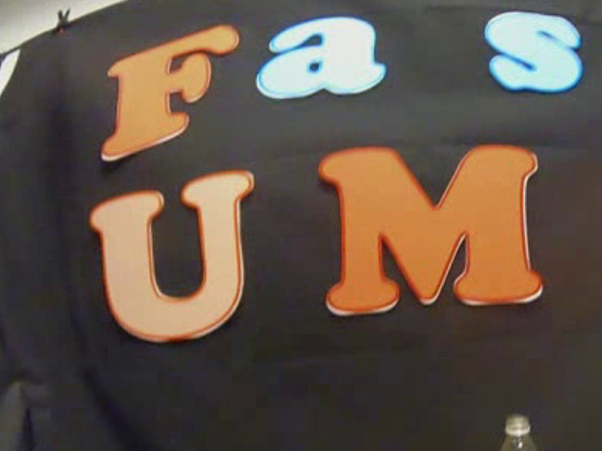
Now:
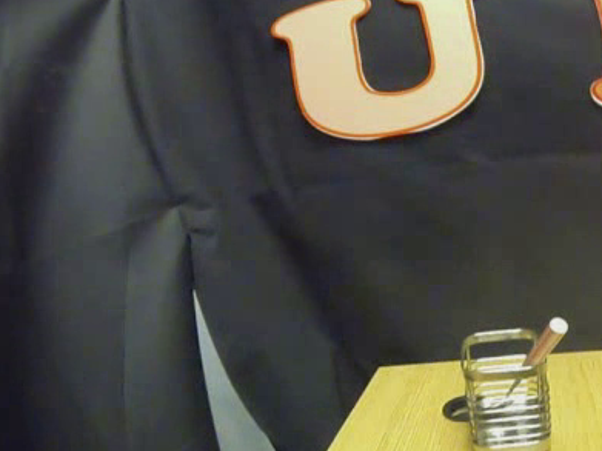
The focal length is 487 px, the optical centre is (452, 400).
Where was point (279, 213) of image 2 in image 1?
[98, 392]
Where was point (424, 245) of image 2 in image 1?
[203, 427]
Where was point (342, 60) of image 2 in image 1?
[139, 261]
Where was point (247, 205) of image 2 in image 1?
[74, 383]
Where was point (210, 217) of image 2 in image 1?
[44, 392]
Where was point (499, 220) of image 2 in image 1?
[257, 409]
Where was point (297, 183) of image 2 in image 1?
[109, 371]
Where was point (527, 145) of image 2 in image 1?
[276, 347]
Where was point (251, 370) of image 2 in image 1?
out of view
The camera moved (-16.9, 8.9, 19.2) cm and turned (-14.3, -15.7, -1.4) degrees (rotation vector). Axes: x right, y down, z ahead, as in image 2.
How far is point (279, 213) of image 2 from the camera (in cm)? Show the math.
In image 1: (98, 392)
Lens distortion: too large to triangulate
Depth: about 64.0 cm
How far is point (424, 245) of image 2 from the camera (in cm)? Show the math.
In image 1: (203, 427)
Lens distortion: too large to triangulate
Depth: about 65.6 cm
